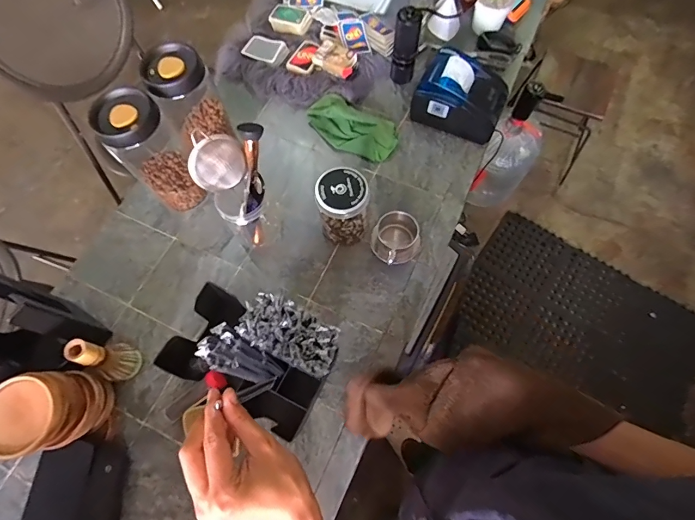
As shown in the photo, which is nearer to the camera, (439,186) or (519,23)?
(439,186)

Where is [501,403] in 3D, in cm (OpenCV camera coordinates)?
(19.5, 18.2, 48.4)

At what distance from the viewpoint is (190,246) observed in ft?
2.470

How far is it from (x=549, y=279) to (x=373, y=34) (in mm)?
1361

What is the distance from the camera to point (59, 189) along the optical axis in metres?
2.033

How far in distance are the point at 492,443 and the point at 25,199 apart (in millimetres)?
2613

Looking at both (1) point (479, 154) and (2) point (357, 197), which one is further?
(1) point (479, 154)

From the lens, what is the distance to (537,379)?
18.92 inches

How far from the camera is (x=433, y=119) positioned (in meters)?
0.812

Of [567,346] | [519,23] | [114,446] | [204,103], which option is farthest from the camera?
[567,346]

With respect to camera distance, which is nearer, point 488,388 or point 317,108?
point 488,388

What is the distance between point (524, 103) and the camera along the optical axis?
4.555 ft

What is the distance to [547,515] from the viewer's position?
33.5 centimetres

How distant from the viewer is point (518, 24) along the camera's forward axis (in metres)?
0.963

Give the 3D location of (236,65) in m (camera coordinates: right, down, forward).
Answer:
(-0.261, -0.459, 0.895)

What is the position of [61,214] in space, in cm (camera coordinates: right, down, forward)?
(-144.9, -23.1, 193.5)

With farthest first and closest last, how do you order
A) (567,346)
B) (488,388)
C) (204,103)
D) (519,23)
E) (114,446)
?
(567,346)
(519,23)
(204,103)
(114,446)
(488,388)

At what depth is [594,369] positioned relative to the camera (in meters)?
1.636

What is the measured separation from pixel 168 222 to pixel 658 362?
197.7 centimetres

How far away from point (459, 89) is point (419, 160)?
15.3cm

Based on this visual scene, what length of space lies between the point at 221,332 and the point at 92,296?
415mm

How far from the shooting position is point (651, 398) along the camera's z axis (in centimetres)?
159.6

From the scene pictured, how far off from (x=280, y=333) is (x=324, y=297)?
24.7 centimetres
